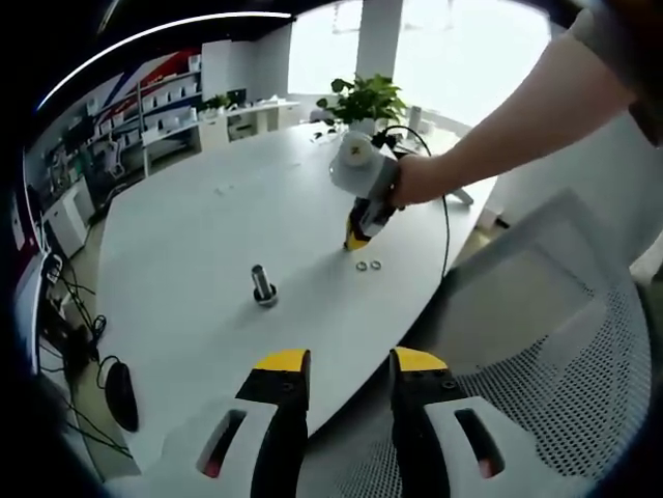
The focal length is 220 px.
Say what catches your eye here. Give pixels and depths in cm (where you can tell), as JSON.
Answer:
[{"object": "stud", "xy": [263, 284], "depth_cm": 28.3}, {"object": "white mesh chair", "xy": [559, 342]}, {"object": "cable", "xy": [448, 233]}, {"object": "potted plant", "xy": [365, 99], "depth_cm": 80.6}]

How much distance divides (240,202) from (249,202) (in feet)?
0.081

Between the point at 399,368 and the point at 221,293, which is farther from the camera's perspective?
the point at 221,293

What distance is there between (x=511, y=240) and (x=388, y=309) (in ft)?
0.757

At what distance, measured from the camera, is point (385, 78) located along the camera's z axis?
78.1 centimetres

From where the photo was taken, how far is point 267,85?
11.744 feet

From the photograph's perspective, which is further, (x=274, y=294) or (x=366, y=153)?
(x=274, y=294)

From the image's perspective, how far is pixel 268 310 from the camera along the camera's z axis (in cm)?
29.8

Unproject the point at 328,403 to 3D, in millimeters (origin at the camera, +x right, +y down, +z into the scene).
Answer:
(-21, 174, 214)

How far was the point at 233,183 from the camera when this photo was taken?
1.935 feet

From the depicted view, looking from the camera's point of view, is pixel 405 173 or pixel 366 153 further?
pixel 405 173

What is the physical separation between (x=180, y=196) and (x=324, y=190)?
47.1 cm

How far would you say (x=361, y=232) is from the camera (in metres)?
0.349

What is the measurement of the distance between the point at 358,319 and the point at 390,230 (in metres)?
0.222

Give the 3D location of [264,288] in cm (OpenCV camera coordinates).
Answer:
(-11.4, 4.9, 28.7)

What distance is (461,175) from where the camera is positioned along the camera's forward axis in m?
0.224

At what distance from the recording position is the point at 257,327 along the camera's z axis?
10.92 inches

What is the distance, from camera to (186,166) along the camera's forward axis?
73.5cm
